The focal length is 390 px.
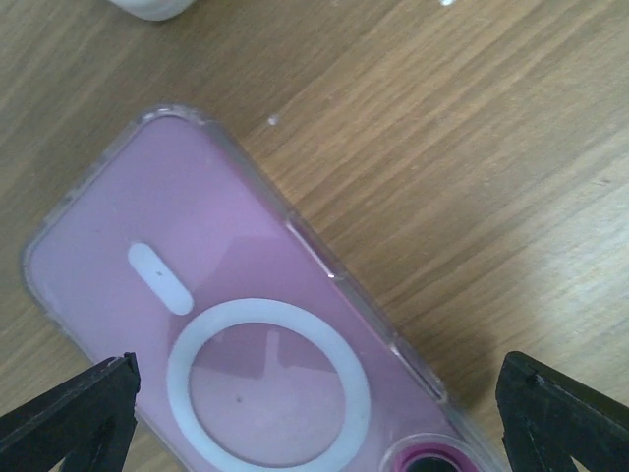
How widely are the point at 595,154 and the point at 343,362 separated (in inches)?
3.01

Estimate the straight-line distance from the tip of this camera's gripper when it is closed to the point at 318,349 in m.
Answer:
0.008

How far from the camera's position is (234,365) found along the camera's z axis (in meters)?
0.103

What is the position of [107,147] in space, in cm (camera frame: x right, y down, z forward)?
(-5.8, -2.6, 10.7)

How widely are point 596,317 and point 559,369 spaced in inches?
0.63

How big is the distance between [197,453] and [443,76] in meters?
0.121

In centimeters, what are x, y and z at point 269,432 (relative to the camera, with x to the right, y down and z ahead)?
(-1.2, 5.3, 10.5)

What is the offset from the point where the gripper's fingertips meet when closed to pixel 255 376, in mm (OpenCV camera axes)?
(-16, 2, 8)

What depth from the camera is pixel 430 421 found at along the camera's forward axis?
10.0cm

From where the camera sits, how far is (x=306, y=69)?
0.309ft

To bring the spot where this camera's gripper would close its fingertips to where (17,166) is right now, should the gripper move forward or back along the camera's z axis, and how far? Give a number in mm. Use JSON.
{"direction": "forward", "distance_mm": 19}

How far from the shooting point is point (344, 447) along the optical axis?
0.102 metres

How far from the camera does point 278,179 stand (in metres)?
0.101

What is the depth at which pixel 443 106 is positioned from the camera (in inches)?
3.56

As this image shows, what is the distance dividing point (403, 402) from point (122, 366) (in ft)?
0.230

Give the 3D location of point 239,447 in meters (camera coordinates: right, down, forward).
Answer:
(-0.021, 0.058, 0.108)

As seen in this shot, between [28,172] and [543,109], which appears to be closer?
[543,109]

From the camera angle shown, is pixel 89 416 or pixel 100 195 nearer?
pixel 89 416

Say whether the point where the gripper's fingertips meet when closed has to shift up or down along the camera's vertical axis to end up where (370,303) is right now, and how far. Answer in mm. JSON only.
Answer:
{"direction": "up", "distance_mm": 18}

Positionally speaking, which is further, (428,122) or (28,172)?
(28,172)

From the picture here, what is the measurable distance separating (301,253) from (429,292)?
35 millimetres

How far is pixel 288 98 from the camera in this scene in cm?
9.6

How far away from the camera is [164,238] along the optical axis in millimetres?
101

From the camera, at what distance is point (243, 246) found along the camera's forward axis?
0.097m

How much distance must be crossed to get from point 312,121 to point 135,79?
50mm
